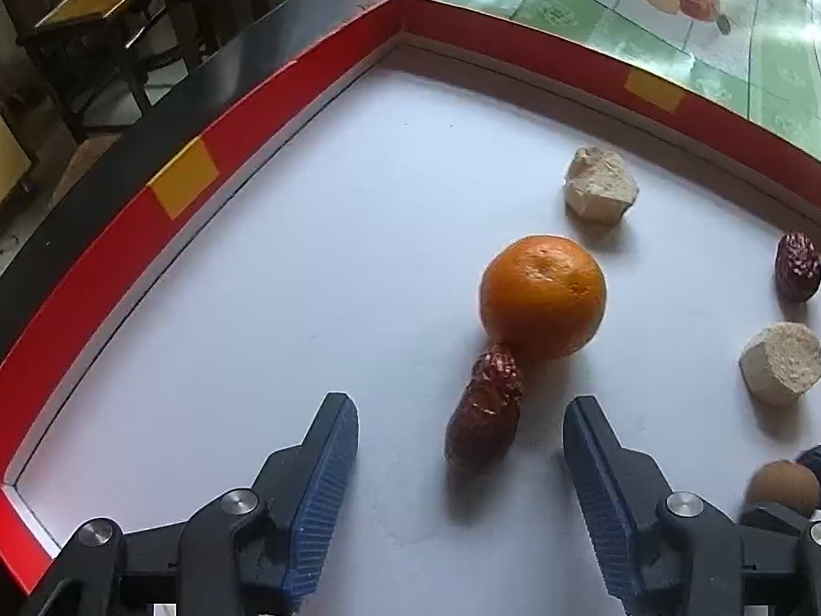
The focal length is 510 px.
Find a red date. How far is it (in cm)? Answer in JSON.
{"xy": [485, 404], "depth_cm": 11.6}
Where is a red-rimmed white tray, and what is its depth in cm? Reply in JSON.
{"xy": [55, 319], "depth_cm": 11.7}
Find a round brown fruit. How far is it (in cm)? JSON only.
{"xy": [782, 485], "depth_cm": 10.6}
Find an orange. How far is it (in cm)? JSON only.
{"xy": [542, 296], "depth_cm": 12.2}
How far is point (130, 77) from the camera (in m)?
1.01
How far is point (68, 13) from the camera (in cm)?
87.8
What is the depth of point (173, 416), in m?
0.13
